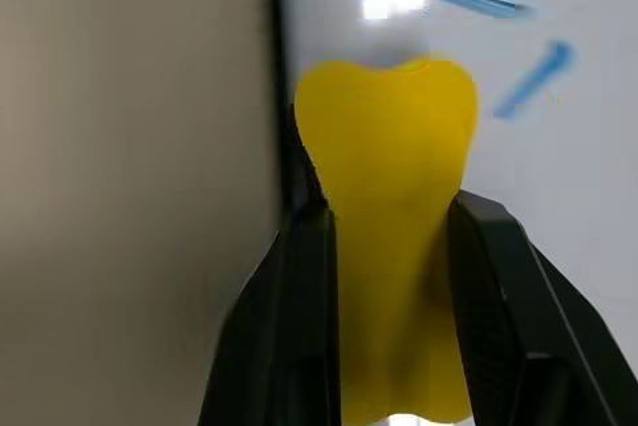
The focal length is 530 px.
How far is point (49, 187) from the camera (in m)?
0.094
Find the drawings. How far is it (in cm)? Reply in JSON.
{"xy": [536, 80], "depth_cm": 11.7}
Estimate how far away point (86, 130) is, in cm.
9.7
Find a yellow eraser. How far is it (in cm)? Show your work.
Location: (386, 194)
Opposite edges: (386, 69), (396, 413)
Apparent size = sqrt((396 - 386)^2 + (413 - 69)^2) = 344 px
Physical size ≈ 5.9 cm
Depth = focal length * physical size / apparent size = 530 * 5.9 / 344 = 9.1 cm
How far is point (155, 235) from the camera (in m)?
0.100
